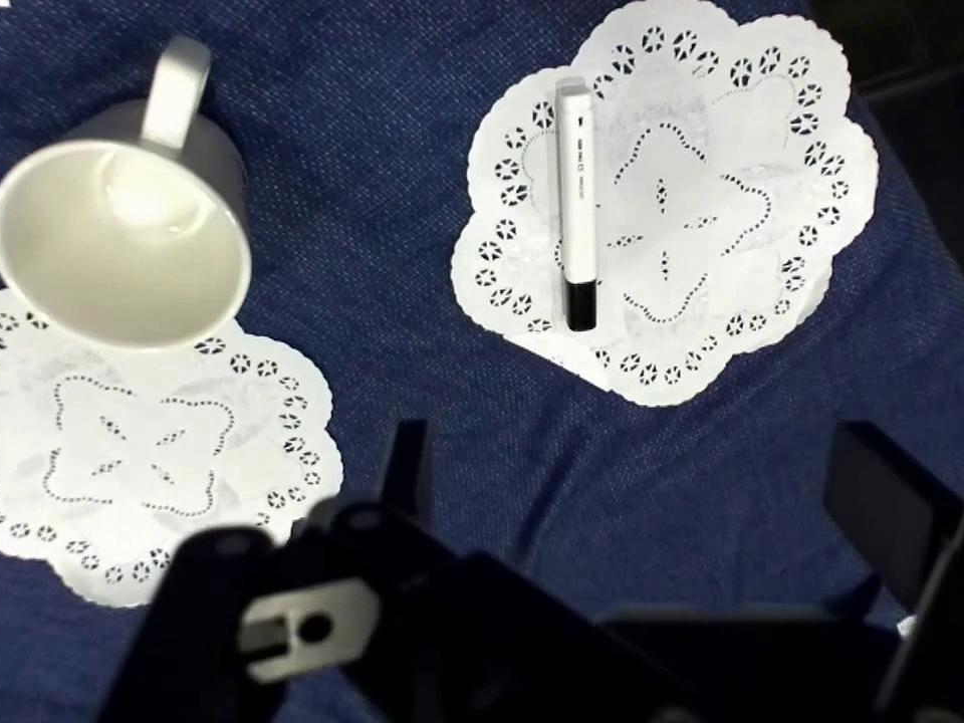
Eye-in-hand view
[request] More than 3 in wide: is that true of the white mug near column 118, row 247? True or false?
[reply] true
